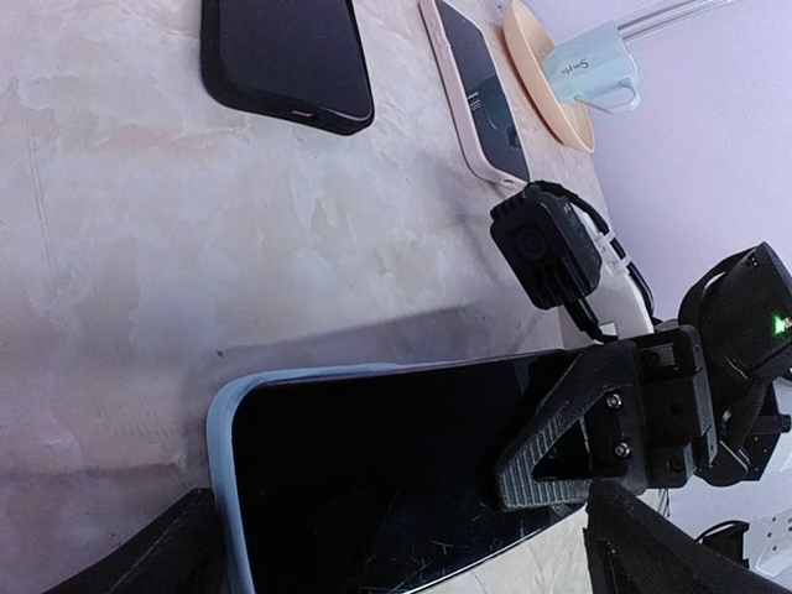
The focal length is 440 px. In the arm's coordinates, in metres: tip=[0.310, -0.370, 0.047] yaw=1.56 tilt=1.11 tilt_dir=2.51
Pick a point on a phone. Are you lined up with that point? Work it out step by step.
Phone: pixel (279, 58)
Spot straight below the gripper: (344, 507)
Gap right in the picture ≈ -0.033 m
Gap up in the picture ≈ 0.145 m
Picture right, in the arm's axes = (cos(yaw), sin(yaw)) = (cos(1.56), sin(1.56)) = (0.011, 1.000)
Picture up, in the arm's axes = (-sin(yaw), cos(yaw)) = (-1.000, 0.011)
Move = gap right × picture right + gap up × picture up = -0.033 × (0.011, 1.000) + 0.145 × (-1.000, 0.011) = (-0.145, -0.031) m
Goal = tip + move = (0.310, -0.370) + (-0.145, -0.031) = (0.165, -0.401) m
Distance to move = √((-0.145)² + (-0.031)²) = 0.148 m
Lined up (within 0.02 m)? 0.148 ≥ 0.02, so no
